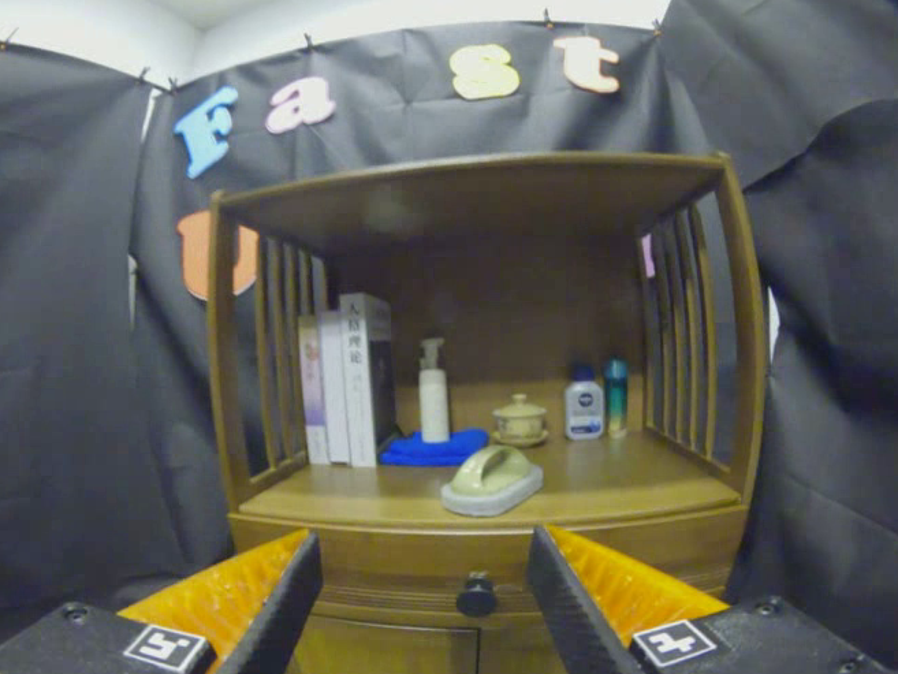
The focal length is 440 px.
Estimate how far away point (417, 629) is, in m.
0.397
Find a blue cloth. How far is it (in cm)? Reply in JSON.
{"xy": [409, 453], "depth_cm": 61.5}
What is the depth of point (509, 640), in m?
0.379
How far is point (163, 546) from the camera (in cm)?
102.1
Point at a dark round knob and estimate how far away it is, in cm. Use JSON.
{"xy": [476, 603], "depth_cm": 34.6}
